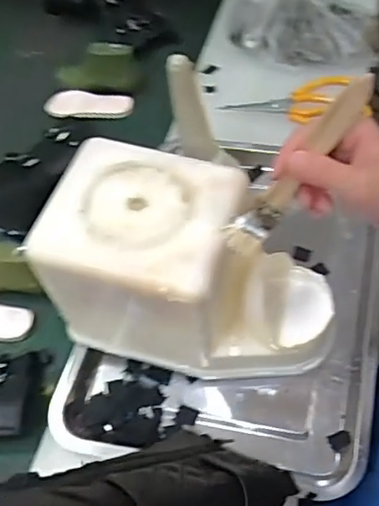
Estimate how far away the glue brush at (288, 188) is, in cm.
35.7
